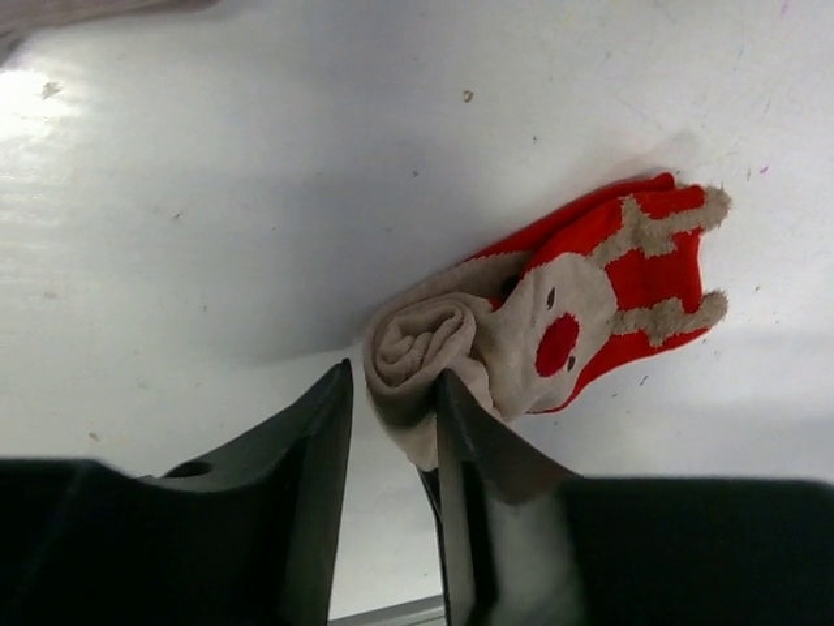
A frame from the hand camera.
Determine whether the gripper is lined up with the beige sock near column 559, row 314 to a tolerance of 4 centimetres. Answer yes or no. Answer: No.
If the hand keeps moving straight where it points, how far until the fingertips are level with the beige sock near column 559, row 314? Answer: Around 2.4 centimetres to go.
